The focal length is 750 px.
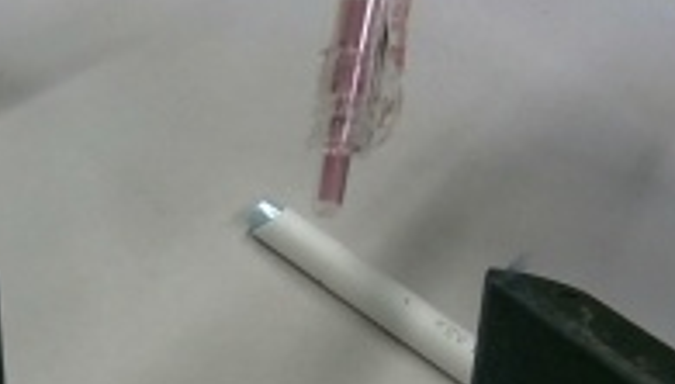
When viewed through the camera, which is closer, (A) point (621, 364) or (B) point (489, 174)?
(A) point (621, 364)

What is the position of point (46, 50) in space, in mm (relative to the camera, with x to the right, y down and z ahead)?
(-104, -51, 260)

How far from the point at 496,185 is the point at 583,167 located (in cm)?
4.7

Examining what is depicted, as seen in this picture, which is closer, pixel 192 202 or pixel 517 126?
pixel 192 202

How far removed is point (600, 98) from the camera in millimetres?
363

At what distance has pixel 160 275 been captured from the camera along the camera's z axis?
204 millimetres

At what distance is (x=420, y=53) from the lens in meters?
0.343

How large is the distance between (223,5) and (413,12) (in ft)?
0.311

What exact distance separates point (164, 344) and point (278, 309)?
0.118 feet

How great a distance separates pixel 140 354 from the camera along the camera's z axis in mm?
182

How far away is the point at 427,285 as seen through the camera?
0.239 meters

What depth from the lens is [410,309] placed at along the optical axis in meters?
0.211

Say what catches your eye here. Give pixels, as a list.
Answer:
- clear pen (365, 43)

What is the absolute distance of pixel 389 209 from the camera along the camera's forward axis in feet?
0.852

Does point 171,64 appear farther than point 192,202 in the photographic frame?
Yes

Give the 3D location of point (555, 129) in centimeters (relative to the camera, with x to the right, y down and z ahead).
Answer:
(8.5, -2.4, 33.2)

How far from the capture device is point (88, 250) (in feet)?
0.658

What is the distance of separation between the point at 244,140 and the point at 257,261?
56 mm
